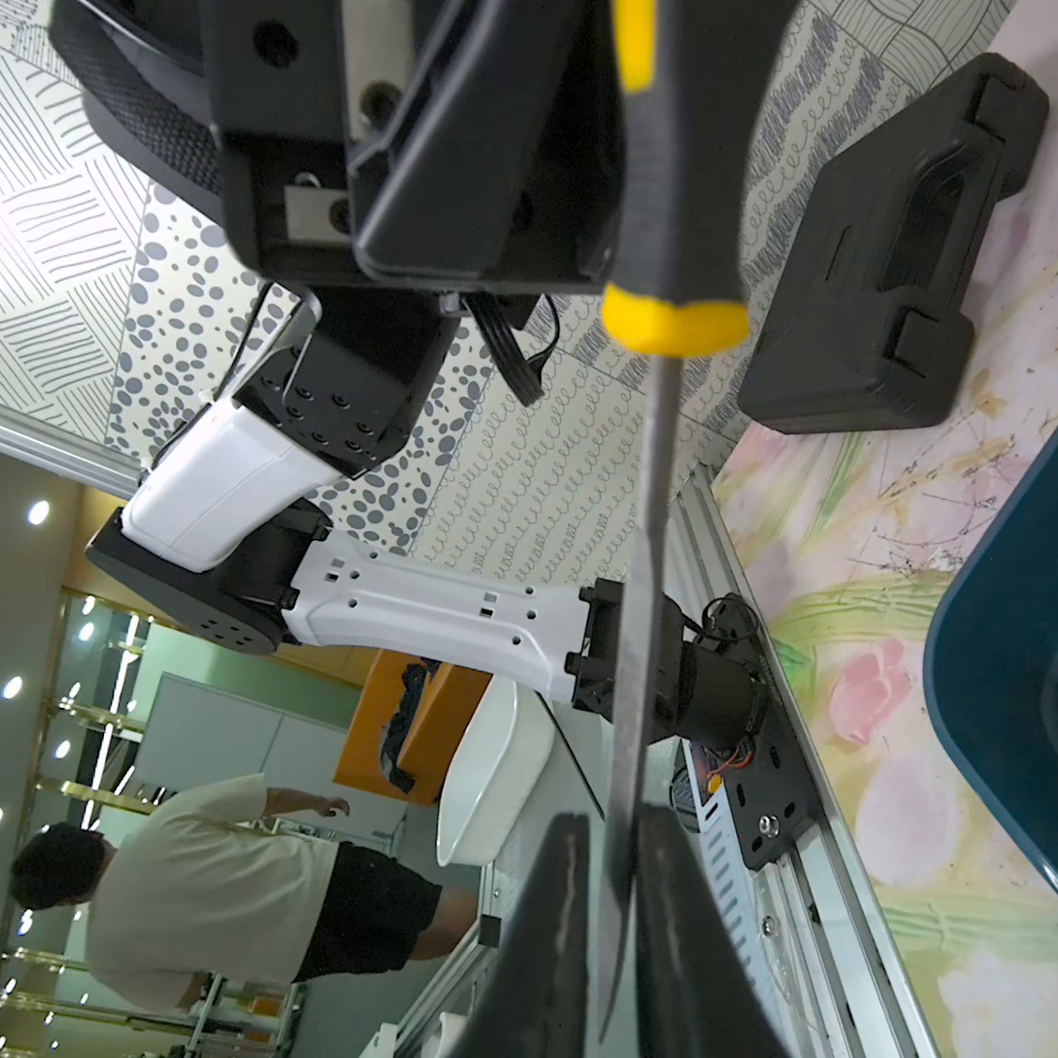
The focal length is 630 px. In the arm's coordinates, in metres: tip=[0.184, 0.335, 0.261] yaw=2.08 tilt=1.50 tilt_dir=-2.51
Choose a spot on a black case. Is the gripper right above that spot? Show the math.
Black case: at (865, 342)
Going straight down, the gripper lands: right of the image
Error right in the image ~ 0.029 m, ignoring height (the point only appears left of the landing spot because of the viewpoint)
Error up in the image ~ 0.342 m
Image right, in the arm's axes = (cos(yaw), sin(yaw)) = (cos(2.08), sin(2.08)) = (-0.487, 0.873)
Image up, in the arm's axes = (-sin(yaw), cos(yaw)) = (-0.873, -0.487)
Move = error right * image right + error up * image up = 0.029 * (-0.487, 0.873) + 0.342 * (-0.873, -0.487) = (-0.313, -0.141) m
New position = tip + move = (0.184, 0.335) + (-0.313, -0.141) = (-0.129, 0.194) m
Length of the move = sqrt((-0.313)**2 + (-0.141)**2) = 0.343 m
Lined up (within 0.02 m)? 0.343 >= 0.02, so no
